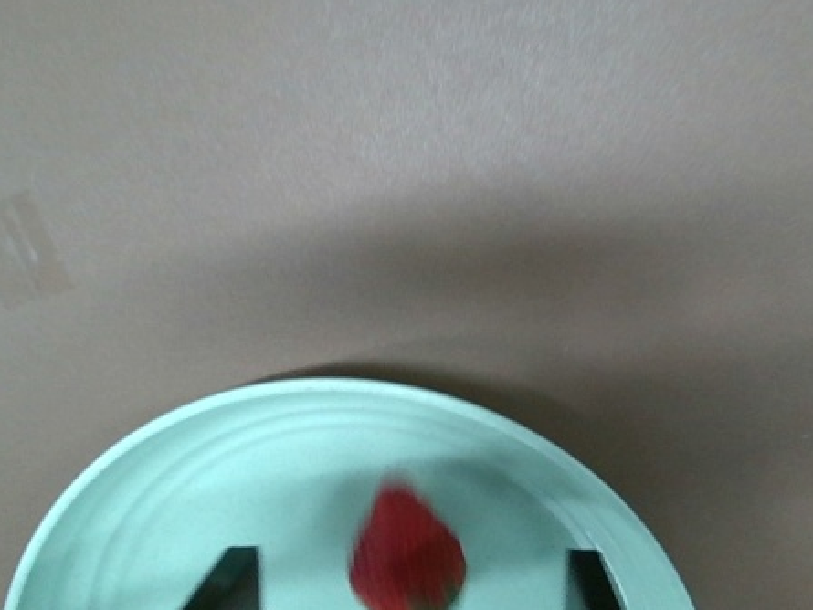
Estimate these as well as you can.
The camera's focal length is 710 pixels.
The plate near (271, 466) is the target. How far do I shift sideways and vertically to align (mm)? Left by 42 mm; up by 15 mm
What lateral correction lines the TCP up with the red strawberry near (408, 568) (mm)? Left by 2 mm
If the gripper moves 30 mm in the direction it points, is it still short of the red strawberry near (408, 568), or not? Nope
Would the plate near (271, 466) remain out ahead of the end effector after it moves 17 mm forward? Yep
